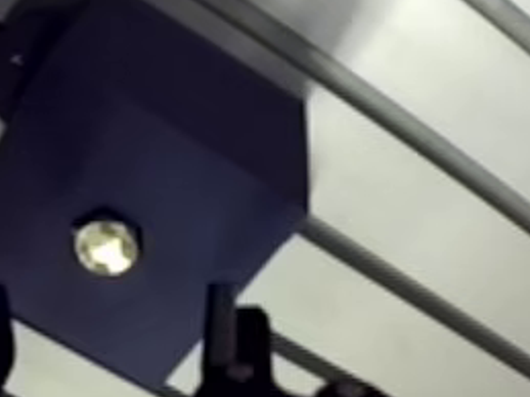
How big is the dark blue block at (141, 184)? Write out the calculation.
Real span ≈ 9.7 cm
Endpoints: (49, 334), (222, 54)
Apparent span = √((222 − 49)² + (334 − 54)²) = 329 px
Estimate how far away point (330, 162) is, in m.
0.263
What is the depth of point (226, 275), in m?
0.205
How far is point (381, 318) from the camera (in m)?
0.296
